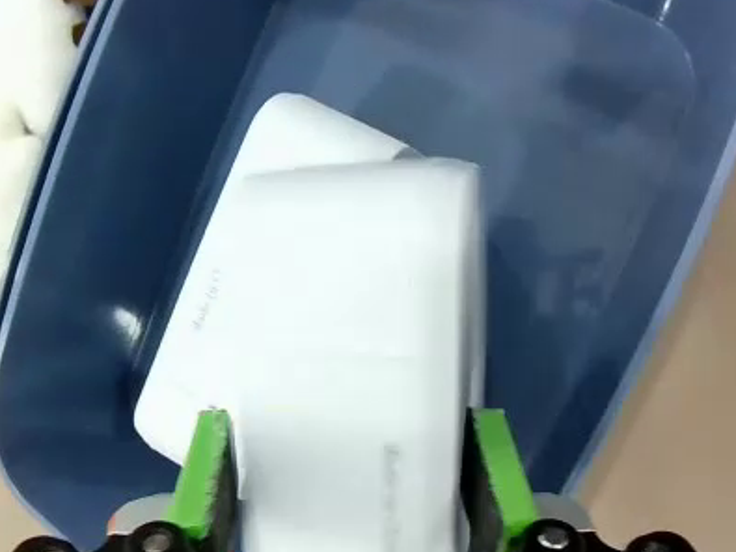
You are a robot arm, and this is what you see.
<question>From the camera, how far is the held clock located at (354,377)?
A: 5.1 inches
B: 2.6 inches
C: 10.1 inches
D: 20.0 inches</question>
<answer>A</answer>
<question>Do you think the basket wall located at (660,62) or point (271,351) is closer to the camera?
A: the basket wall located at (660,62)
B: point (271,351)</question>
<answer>B</answer>
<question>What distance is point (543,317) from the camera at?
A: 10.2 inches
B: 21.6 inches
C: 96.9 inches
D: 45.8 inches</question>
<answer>A</answer>
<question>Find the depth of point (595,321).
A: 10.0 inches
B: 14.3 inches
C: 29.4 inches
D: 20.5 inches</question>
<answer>A</answer>
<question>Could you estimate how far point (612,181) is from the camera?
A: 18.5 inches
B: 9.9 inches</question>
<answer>B</answer>
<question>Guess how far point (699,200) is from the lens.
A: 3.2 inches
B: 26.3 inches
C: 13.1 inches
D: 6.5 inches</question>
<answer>D</answer>
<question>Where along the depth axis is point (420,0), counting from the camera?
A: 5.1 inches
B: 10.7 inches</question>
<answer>B</answer>
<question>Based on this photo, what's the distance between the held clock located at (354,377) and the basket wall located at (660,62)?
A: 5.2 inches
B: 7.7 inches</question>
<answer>B</answer>
